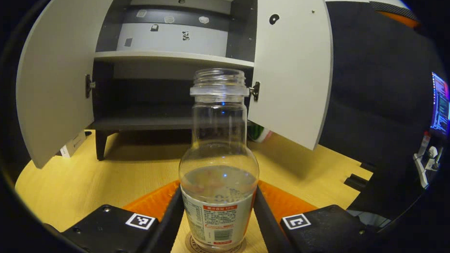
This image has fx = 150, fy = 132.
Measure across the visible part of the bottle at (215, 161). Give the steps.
True span ≈ 5.9 cm
Edge pixels: (180, 161), (257, 161)
Apparent span = 257 - 180 = 77 px
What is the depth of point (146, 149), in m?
0.470
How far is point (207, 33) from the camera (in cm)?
60.5
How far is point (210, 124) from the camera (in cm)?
10.3
